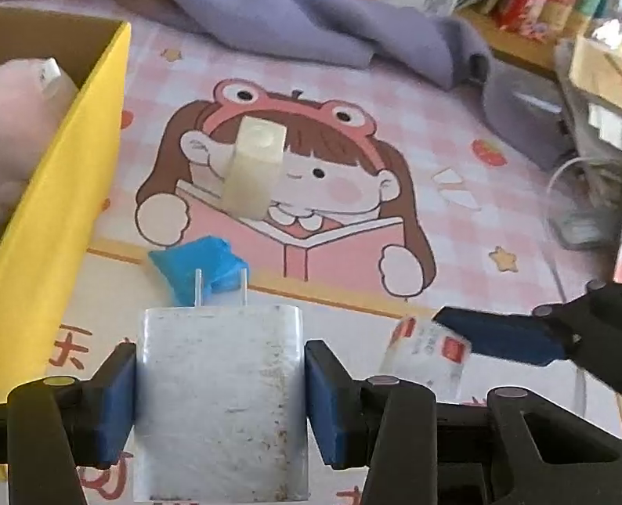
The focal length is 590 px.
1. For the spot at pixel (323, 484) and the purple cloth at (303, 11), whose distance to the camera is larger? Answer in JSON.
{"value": "purple cloth at (303, 11)"}
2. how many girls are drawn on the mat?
one
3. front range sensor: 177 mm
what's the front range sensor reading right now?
177 mm
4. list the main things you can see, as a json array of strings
["white charger plug", "crumpled blue item", "pale rectangular block", "small white and red packet", "yellow box", "purple cloth", "pink cartoon mat", "black and blue gripper"]
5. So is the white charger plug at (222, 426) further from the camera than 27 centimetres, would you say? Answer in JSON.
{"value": false}
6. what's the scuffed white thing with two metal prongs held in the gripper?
a charger plug
